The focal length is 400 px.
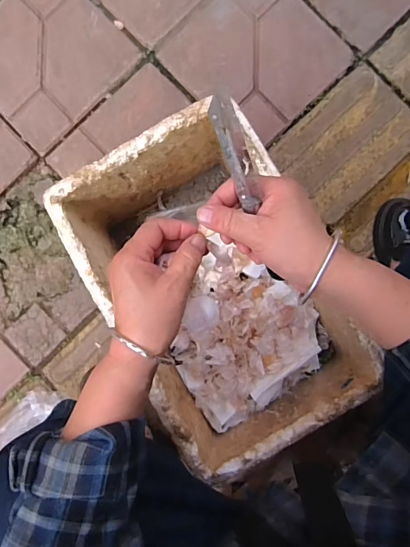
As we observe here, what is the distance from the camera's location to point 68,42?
2.766 feet

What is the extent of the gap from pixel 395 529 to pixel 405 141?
71.1 centimetres

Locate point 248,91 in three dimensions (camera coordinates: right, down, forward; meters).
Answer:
(0.089, -0.367, 0.814)

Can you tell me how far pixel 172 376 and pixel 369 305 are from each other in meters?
0.406

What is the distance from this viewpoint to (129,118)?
2.716 feet

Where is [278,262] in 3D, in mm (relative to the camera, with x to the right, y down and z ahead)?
(56, -9, 301)

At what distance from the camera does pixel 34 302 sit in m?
0.826

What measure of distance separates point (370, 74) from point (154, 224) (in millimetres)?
706

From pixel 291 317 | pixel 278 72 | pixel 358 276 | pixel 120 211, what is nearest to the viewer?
pixel 358 276

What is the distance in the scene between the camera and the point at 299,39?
0.809m

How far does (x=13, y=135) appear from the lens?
2.759 feet

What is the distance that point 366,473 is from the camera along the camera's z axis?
38.7cm

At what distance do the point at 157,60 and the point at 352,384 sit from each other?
724mm

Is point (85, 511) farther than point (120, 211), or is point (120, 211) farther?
point (120, 211)

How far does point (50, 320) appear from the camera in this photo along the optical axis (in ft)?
2.683

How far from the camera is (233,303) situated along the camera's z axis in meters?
0.690

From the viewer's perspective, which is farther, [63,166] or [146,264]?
[63,166]

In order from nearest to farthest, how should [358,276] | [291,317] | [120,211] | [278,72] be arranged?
[358,276] → [291,317] → [120,211] → [278,72]

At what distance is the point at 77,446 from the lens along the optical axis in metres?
0.286

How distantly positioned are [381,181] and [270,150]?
0.231 meters

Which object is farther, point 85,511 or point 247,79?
point 247,79

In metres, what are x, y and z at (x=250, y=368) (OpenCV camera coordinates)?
(0.078, 0.160, 0.659)

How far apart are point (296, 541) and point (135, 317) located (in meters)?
0.227
